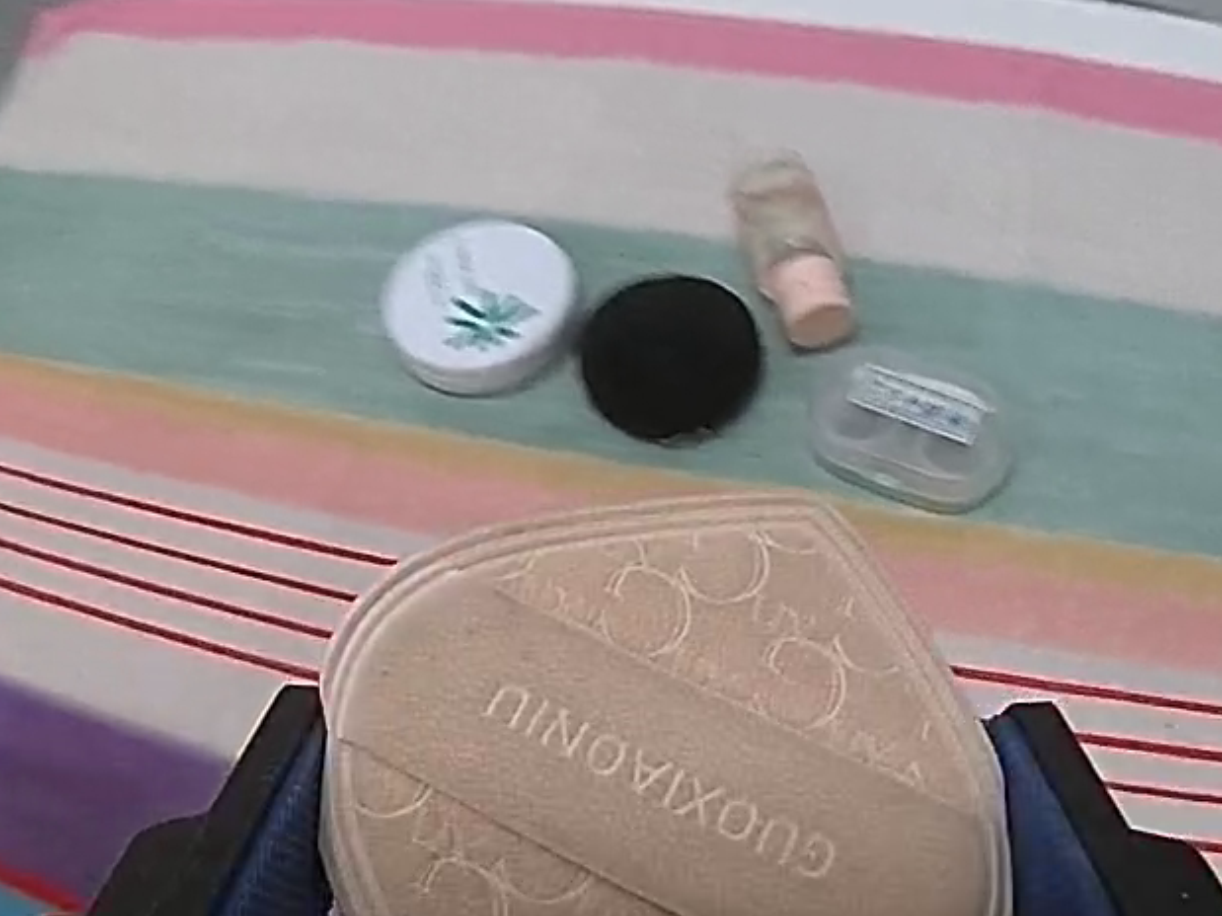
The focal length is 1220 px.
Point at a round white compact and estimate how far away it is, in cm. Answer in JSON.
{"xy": [482, 306], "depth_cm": 35.3}
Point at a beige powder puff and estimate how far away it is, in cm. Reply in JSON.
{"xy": [652, 820], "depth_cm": 10.4}
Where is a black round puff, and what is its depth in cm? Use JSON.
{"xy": [668, 362], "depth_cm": 34.6}
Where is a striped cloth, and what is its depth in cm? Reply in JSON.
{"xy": [652, 105], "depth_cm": 42.0}
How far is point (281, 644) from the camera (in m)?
0.313
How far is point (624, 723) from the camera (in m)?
0.108
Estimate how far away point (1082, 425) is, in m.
0.331
